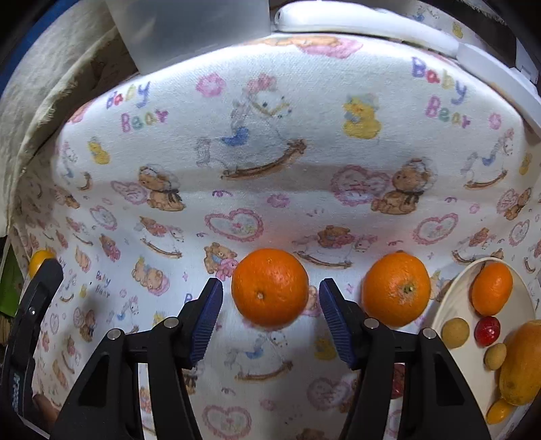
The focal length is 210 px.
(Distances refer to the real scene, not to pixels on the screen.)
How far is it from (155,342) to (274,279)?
7.1 centimetres

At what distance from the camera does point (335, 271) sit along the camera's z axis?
0.144 meters

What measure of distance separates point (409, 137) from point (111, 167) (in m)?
0.151

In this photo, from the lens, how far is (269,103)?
6.4 cm

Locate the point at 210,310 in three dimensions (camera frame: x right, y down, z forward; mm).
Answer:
(-30, 41, 95)

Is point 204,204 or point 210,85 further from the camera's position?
point 204,204

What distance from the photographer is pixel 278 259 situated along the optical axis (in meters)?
0.119

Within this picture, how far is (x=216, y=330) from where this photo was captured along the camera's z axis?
137mm

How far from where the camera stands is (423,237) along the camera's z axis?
11.2cm

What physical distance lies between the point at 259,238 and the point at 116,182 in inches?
3.94

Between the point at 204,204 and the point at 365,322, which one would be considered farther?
the point at 204,204

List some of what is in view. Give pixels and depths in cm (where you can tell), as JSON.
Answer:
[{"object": "red fruit", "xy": [487, 331]}, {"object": "white plate", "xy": [446, 304]}, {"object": "big yellow-orange fruit", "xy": [521, 365]}, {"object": "orange", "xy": [270, 287], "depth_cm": 11.3}]

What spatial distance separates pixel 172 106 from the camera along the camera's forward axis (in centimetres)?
6.5

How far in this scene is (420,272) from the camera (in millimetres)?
102

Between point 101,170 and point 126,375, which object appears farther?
point 101,170

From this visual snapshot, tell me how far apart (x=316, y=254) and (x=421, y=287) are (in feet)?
0.247

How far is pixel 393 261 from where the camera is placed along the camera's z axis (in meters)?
0.112

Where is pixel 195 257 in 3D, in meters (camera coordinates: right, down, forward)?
(-0.060, 0.023, 0.158)
